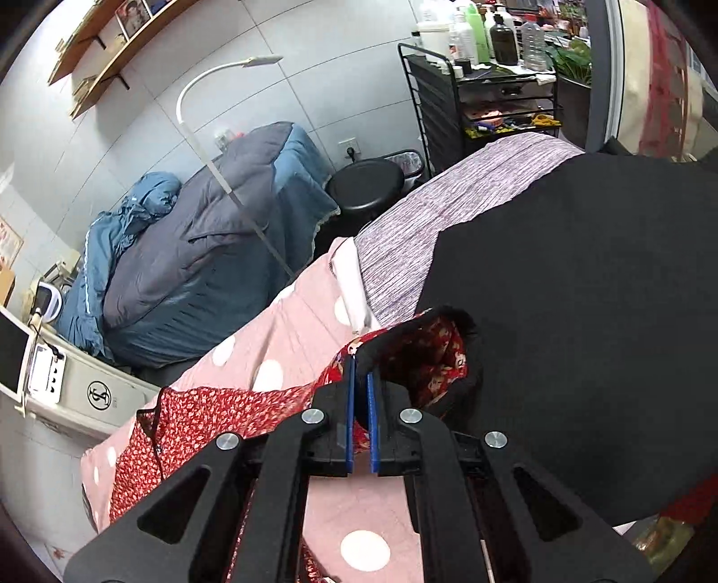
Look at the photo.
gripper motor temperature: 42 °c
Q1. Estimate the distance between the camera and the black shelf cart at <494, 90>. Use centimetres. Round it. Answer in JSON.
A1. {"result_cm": 68}

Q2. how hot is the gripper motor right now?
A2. 42 °c

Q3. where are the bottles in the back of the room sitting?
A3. they're on top of the black shelf cart.

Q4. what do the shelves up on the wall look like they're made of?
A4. they look like they're made of wood.

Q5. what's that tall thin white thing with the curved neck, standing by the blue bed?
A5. it looks like a floor lamp.

